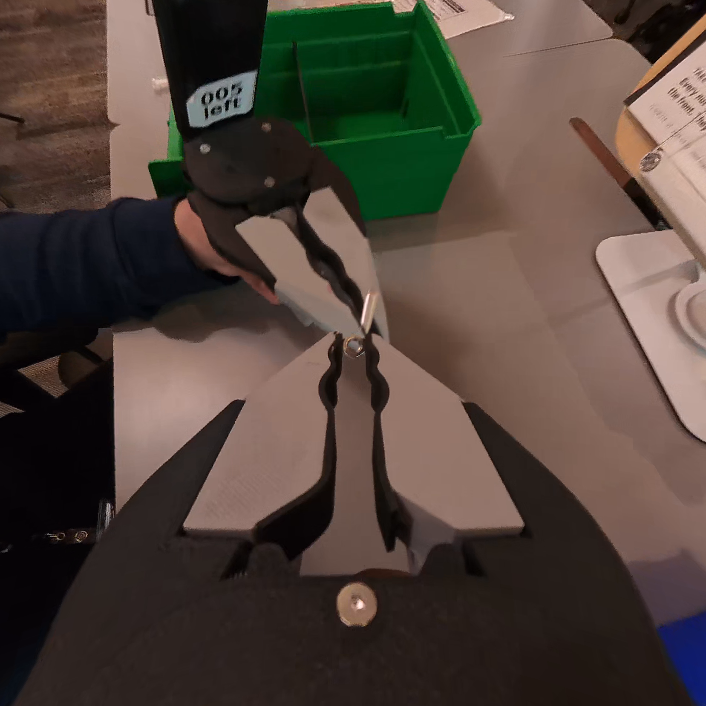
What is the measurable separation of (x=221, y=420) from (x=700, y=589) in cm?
35.8

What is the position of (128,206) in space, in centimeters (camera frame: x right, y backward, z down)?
(-18.0, -28.2, -11.7)

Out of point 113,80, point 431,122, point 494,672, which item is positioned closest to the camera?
point 494,672

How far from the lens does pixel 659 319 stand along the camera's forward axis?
0.331 meters

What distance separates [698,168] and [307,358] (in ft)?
1.005

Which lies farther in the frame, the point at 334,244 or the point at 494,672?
the point at 334,244

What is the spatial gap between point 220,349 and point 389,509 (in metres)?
0.291

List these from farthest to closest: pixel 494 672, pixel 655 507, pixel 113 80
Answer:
pixel 113 80 > pixel 655 507 > pixel 494 672

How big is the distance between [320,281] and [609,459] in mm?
278

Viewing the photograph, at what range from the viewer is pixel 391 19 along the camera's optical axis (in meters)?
0.397

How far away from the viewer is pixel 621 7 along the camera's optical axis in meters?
2.008

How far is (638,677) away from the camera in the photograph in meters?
0.044

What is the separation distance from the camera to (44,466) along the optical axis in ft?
1.127

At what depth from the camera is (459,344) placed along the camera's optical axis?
32.6 cm

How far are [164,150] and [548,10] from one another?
2.123ft

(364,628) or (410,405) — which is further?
(410,405)

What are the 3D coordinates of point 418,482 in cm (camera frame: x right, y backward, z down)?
(1.4, -7.1, 2.8)

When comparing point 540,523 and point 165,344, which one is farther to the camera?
point 165,344

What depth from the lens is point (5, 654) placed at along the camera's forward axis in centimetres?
25.7

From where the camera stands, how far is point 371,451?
0.284 m

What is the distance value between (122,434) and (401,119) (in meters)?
0.491

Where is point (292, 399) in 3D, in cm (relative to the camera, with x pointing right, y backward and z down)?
(-1.7, -9.6, 1.3)

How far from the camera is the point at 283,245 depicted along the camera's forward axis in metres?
0.194
